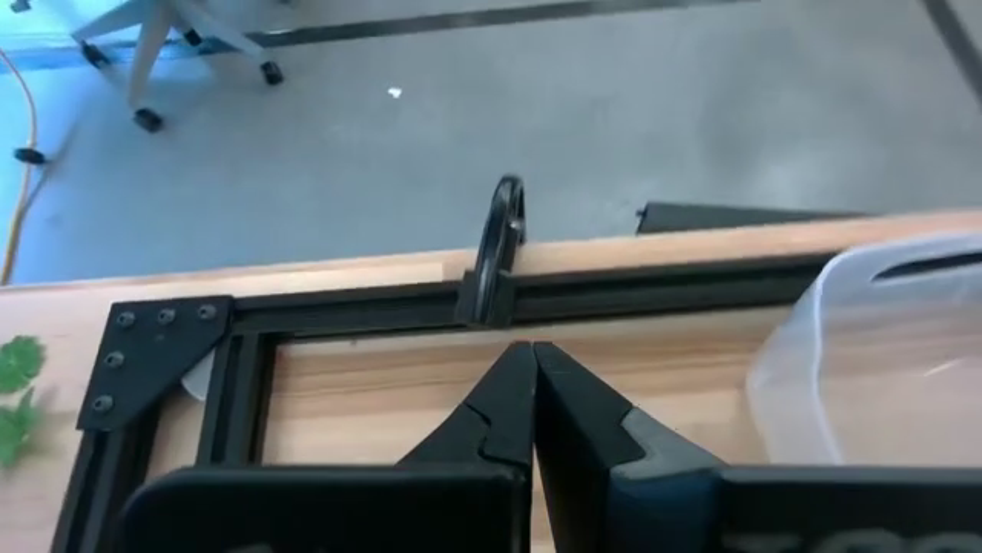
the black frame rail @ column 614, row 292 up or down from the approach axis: Down.
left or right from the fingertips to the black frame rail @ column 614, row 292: Right.
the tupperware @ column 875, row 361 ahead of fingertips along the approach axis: 10.2cm.
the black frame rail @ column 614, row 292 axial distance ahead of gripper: 12.5cm.
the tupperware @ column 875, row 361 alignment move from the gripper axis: Right: 16.3cm; down: 5.5cm.
